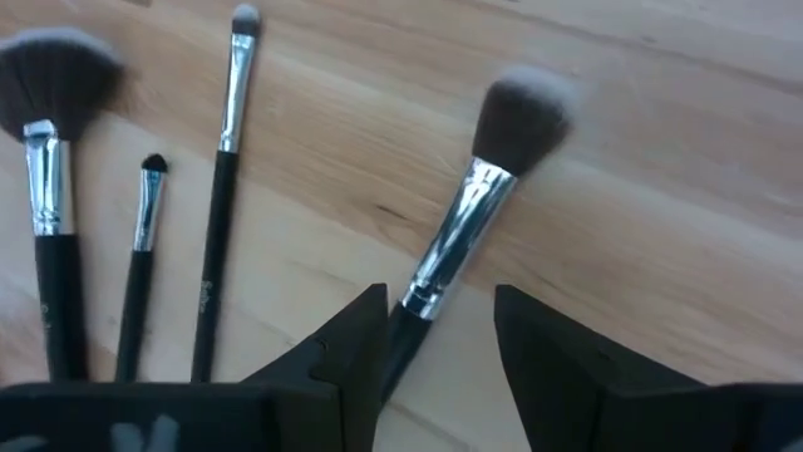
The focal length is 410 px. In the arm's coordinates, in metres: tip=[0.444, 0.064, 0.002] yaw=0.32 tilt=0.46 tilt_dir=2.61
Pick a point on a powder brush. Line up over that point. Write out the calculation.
Powder brush: at (467, 226)
Going straight down, the gripper lands at: (447, 291)
Gap right in the picture ≈ 0.005 m
Gap up in the picture ≈ 0.019 m
Picture right, in the arm's axes = (cos(yaw), sin(yaw)) = (cos(0.32), sin(0.32)) = (0.949, 0.315)
Picture up, in the arm's axes = (-sin(yaw), cos(yaw)) = (-0.315, 0.949)
Move = gap right · picture right + gap up · picture up = 0.005 · (0.949, 0.315) + 0.019 · (-0.315, 0.949) = (-0.001, 0.020) m
Goal = tip + move = (0.444, 0.064) + (-0.001, 0.020) = (0.443, 0.084) m
Length of the move = √((-0.001)² + 0.020²) = 0.02002 m
Lined up to begin with (within 0.02 m)? 0.02002 ≥ 0.02, so no
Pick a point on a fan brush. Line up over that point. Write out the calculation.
Fan brush: at (48, 188)
Going straight down, the gripper lands at: (447, 291)
Gap right in the picture ≈ -0.160 m
Gap up in the picture ≈ 0.032 m
Picture right, in the arm's axes = (cos(yaw), sin(yaw)) = (cos(0.32), sin(0.32)) = (0.949, 0.315)
Picture up, in the arm's axes = (-sin(yaw), cos(yaw)) = (-0.315, 0.949)
Move = gap right · picture right + gap up · picture up = -0.160 · (0.949, 0.315) + 0.032 · (-0.315, 0.949) = (-0.162, -0.020) m
Goal = tip + move = (0.444, 0.064) + (-0.162, -0.020) = (0.282, 0.044) m
Length of the move = √((-0.162)² + (-0.020)²) = 0.163 m
Lined up to begin with (within 0.02 m)? 0.163 ≥ 0.02, so no
